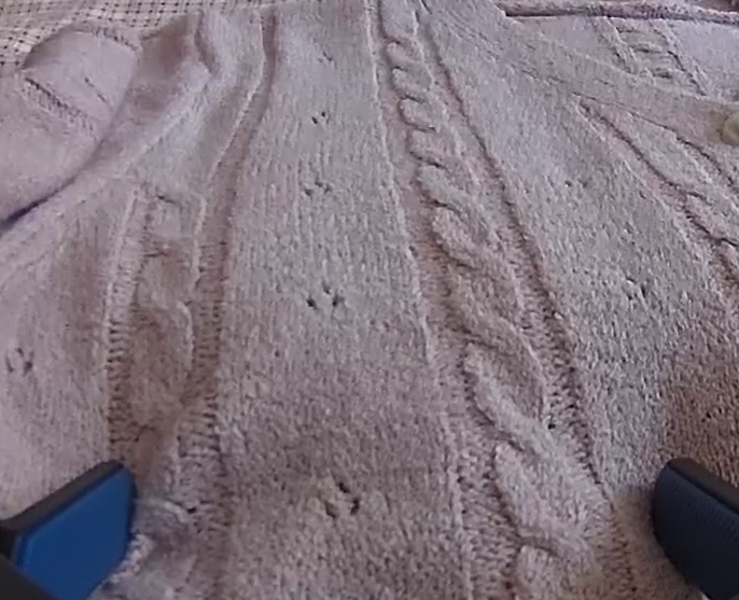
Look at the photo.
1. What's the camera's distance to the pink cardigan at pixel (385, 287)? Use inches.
The depth is 7 in.
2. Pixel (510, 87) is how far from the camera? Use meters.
0.28 m from the camera.
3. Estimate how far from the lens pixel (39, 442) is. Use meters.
Approximately 0.15 m.
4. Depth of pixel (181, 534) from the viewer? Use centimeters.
I'd say 13 cm.
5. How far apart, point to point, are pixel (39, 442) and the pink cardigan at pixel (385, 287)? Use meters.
Straight line: 0.08 m.
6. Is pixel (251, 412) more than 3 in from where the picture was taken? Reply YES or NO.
YES
